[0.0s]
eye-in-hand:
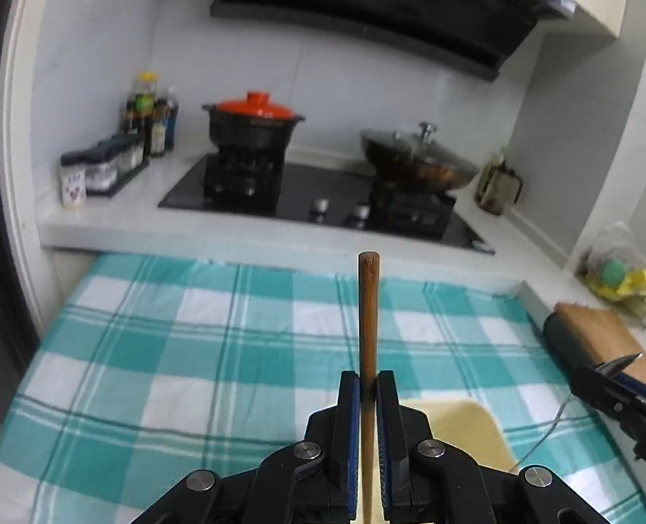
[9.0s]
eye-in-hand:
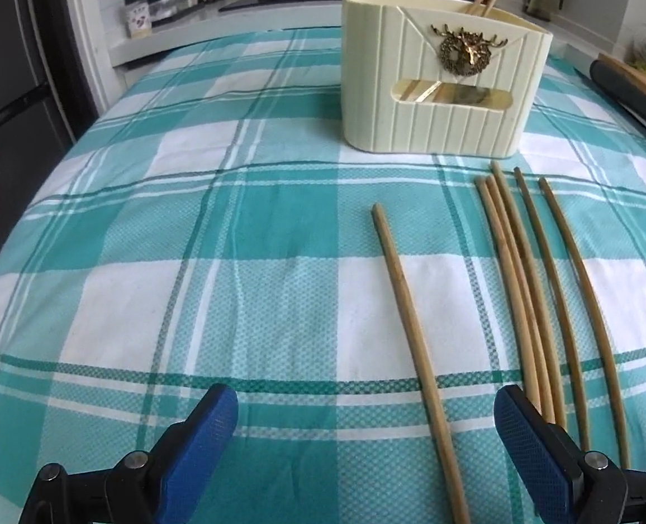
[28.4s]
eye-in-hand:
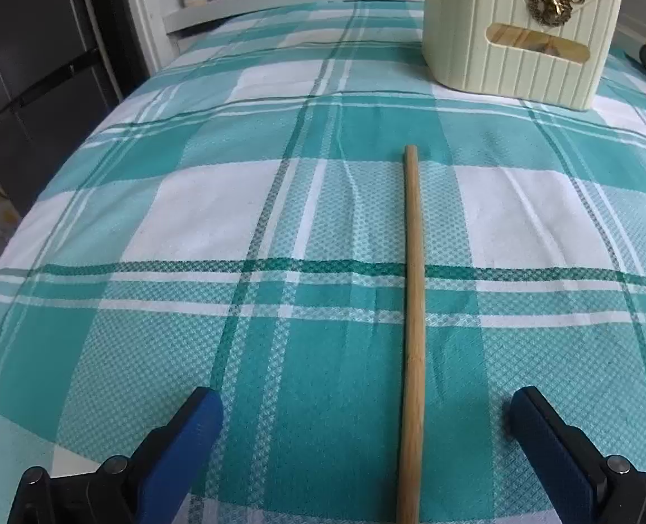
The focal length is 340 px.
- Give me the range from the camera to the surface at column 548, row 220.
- Approximately 5.7 inches
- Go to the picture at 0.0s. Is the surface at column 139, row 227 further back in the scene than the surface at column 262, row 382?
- Yes
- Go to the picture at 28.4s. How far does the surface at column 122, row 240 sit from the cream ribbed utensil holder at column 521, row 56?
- Approximately 12.1 inches
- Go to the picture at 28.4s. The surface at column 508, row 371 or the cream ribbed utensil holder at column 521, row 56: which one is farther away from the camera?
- The cream ribbed utensil holder at column 521, row 56
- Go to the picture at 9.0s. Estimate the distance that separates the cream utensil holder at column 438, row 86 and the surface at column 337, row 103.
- Approximately 5.4 inches
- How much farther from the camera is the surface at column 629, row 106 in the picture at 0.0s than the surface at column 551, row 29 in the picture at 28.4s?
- 14.4 inches
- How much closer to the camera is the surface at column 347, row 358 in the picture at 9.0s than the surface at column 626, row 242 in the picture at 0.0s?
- 19.2 inches
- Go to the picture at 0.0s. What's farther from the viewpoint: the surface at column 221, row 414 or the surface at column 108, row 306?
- The surface at column 108, row 306
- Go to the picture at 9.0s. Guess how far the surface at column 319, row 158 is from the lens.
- Approximately 10.5 inches
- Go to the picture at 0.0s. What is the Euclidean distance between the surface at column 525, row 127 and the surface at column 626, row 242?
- Approximately 21.3 inches
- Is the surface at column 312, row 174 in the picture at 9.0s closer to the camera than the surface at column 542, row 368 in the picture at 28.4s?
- No
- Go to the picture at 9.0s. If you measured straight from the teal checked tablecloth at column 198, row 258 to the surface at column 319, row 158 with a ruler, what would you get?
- Approximately 4.9 inches
